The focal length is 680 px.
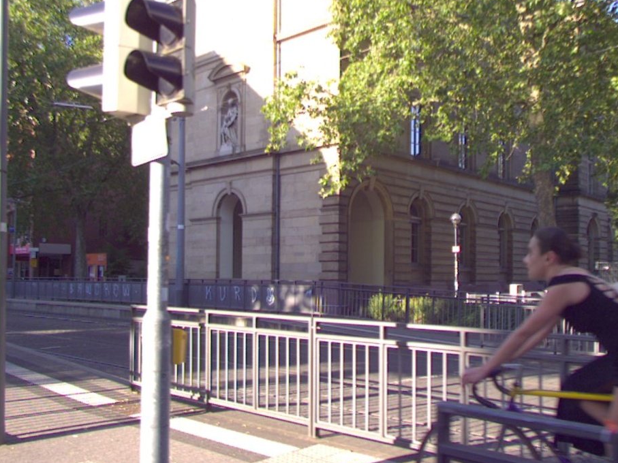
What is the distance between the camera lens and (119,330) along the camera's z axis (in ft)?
54.2

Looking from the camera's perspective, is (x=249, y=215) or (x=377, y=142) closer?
(x=377, y=142)

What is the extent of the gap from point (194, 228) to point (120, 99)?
27.6 meters

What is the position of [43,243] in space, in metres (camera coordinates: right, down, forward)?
(-20.50, 0.92, 53.14)

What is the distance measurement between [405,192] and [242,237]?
7.11m

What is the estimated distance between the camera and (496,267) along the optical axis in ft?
114

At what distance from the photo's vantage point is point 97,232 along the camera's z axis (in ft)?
185

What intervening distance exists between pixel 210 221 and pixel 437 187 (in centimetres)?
1023

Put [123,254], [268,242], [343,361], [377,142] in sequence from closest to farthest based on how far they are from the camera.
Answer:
1. [343,361]
2. [377,142]
3. [268,242]
4. [123,254]

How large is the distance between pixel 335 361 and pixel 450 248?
21.6 m

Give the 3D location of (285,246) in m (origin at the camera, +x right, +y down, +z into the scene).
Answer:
(-0.93, 0.59, 27.35)

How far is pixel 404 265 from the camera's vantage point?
28.4 meters

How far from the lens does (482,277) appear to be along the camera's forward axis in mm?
33486

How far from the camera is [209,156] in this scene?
101 ft

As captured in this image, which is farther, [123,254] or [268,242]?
[123,254]

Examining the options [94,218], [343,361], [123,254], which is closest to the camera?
[343,361]

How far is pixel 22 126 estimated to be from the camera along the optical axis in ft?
134

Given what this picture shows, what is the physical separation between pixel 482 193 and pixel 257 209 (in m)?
12.2

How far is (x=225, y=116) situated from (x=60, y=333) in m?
16.3

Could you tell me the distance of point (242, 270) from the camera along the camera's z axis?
34.3 m

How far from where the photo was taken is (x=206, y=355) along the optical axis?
36.9ft

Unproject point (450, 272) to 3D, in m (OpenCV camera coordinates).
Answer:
(6.56, 1.86, 31.24)

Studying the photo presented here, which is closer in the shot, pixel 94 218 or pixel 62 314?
pixel 62 314
